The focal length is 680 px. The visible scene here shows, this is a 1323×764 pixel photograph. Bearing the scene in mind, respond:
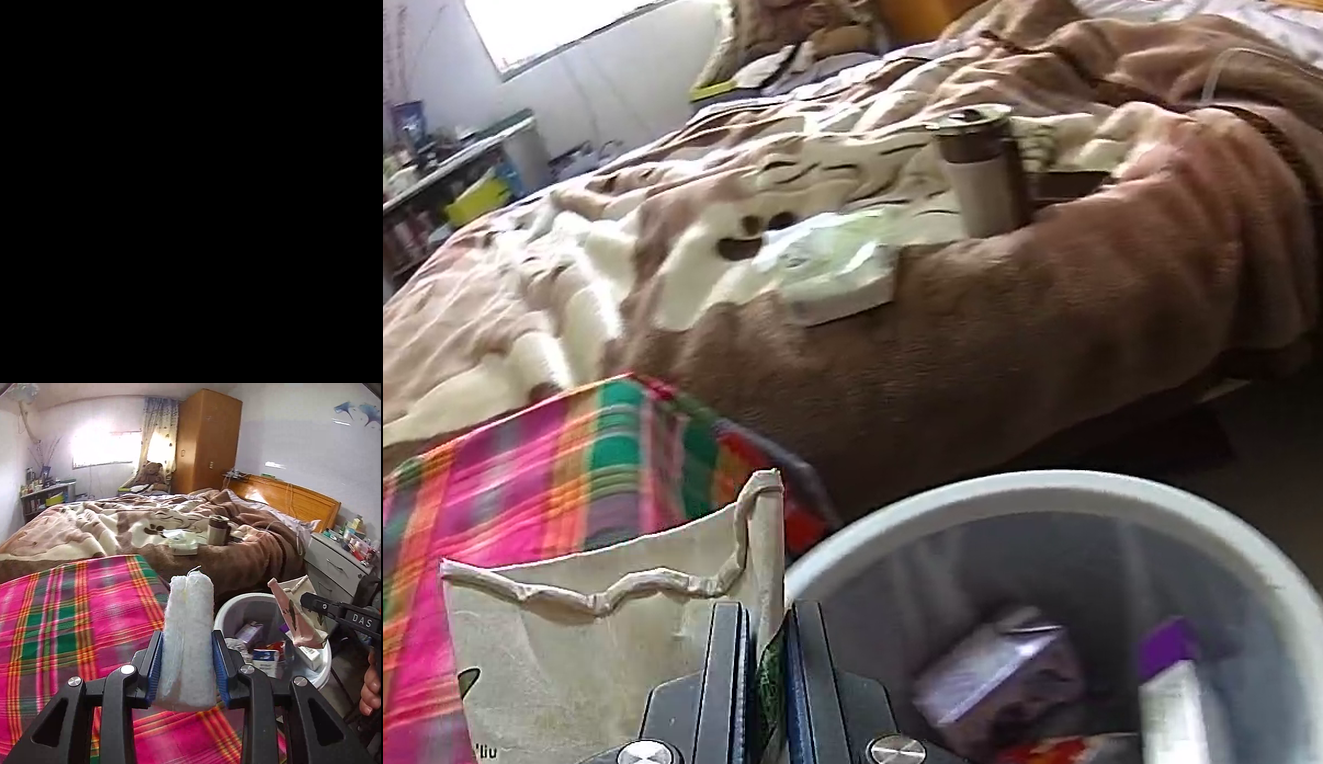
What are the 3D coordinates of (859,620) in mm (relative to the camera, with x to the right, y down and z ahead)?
(5, 105, 286)

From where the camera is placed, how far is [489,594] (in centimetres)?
12.5

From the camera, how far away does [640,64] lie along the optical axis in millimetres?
2358

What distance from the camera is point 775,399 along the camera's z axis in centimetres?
56.8

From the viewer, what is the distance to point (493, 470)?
0.427m

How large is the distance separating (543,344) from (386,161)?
2.132 meters

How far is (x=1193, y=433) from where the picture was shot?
3.062 ft

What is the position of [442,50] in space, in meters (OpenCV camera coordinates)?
(-1.550, -1.388, 2.100)

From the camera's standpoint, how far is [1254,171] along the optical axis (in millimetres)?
585

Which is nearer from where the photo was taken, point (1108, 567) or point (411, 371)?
point (1108, 567)

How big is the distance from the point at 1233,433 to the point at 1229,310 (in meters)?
0.402

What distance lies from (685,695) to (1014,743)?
0.253 m

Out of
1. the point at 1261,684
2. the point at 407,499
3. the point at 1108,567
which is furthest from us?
the point at 407,499

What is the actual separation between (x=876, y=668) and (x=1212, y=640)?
5.99 inches

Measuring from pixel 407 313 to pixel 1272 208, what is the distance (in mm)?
1274

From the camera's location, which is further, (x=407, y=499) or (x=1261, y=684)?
(x=407, y=499)

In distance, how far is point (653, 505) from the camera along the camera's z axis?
0.367 metres

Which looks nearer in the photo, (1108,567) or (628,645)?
(628,645)

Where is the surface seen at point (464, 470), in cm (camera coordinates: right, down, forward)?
(-28.7, 6.0, 43.9)

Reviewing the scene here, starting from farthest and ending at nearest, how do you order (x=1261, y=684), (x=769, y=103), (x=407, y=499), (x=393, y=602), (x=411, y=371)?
(x=769, y=103), (x=411, y=371), (x=407, y=499), (x=393, y=602), (x=1261, y=684)

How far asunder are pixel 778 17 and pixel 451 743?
250.8 centimetres

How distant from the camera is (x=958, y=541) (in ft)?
0.959

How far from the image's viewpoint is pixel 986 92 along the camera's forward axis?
3.254 feet
